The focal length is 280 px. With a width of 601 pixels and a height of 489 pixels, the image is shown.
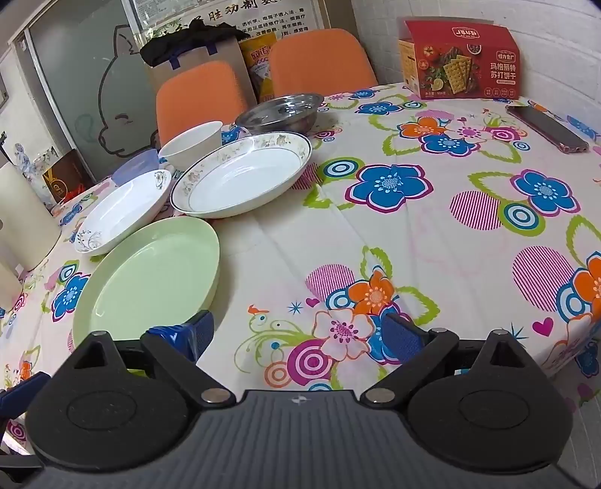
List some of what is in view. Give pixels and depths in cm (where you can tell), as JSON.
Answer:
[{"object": "phone", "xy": [547, 128]}, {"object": "green plate", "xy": [150, 275], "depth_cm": 26.1}, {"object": "white bowl", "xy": [194, 143]}, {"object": "red cracker box", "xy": [460, 60], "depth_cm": 36.4}, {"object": "steel bowl", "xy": [280, 111], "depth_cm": 44.3}, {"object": "gold-rimmed white plate", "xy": [244, 175], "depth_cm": 36.2}]

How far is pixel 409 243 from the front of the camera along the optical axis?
212 mm

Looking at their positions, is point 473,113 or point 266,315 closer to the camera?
point 266,315

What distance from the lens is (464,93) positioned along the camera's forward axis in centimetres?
40.6

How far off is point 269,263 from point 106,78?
168.8 centimetres

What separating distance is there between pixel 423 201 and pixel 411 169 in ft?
0.194

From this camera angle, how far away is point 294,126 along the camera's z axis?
0.387 meters

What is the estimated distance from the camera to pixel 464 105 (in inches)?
15.26

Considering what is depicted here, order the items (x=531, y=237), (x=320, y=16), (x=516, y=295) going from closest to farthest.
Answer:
(x=516, y=295) → (x=531, y=237) → (x=320, y=16)

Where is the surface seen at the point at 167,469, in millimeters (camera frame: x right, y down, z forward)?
(-22, 38, 32)

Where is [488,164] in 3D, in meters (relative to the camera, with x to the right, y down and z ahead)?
(0.213, -0.092, 0.258)

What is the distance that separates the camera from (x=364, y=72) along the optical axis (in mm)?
863

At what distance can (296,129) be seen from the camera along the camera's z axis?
0.394 m

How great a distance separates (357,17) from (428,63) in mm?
1059

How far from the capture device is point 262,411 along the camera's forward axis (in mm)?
51

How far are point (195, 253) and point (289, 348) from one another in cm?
14.8

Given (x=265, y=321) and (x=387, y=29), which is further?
(x=387, y=29)

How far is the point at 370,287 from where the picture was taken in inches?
7.59
